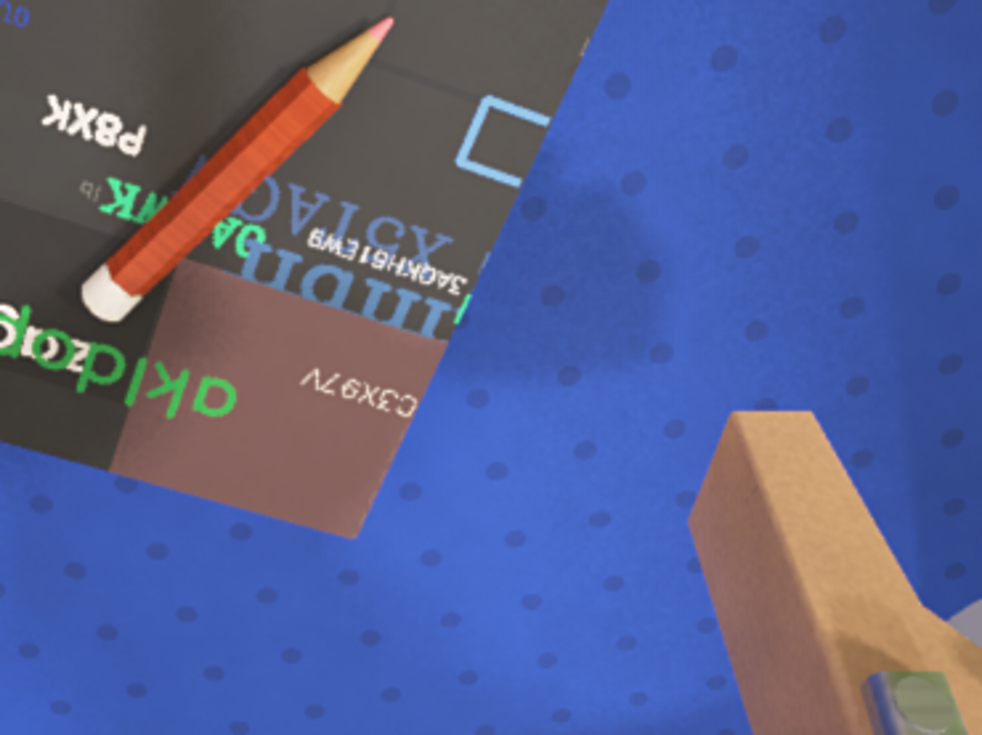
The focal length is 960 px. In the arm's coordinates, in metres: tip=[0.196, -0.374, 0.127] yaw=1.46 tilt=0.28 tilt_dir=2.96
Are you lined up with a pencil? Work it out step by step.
Pencil: at (229, 179)
Going straight down, the gripper lands at: (297, 195)
Gap right in the image ≈ -0.013 m
Gap up in the image ≈ 0.008 m
Image right, in the arm's axes = (cos(yaw), sin(yaw)) = (cos(1.46), sin(1.46)) = (0.111, 0.994)
Image up, in the arm's axes = (-sin(yaw), cos(yaw)) = (-0.994, 0.111)
Move = gap right × image right + gap up × image up = -0.013 × (0.111, 0.994) + 0.008 × (-0.994, 0.111) = (-0.009, -0.012) m
Target = tip + move = (0.196, -0.374) + (-0.009, -0.012) = (0.187, -0.386) m
Distance to move = √((-0.009)² + (-0.012)²) = 0.015 m
Lined up (within 0.02 m)? 0.015 < 0.02, so yes
